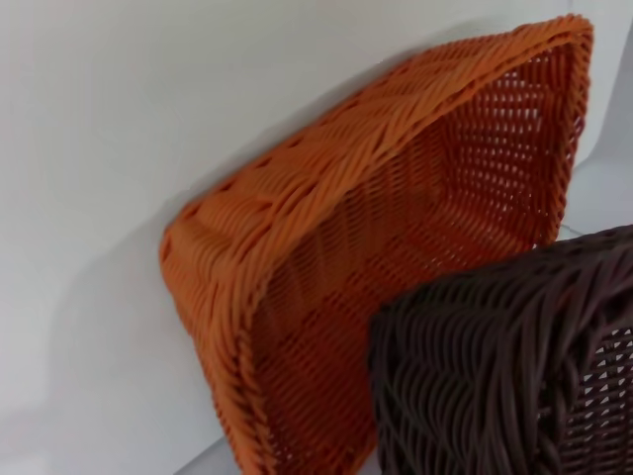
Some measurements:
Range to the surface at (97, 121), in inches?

It's roughly 9.4 inches from the lens.

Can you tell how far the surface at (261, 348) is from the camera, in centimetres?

I'd estimate 35.8 centimetres.

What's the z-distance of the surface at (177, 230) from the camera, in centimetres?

Estimated at 26.9 centimetres.

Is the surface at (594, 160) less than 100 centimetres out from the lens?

Yes

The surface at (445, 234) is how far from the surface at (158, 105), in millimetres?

About 259 millimetres.

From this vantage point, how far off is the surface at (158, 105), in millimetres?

Around 256 millimetres.

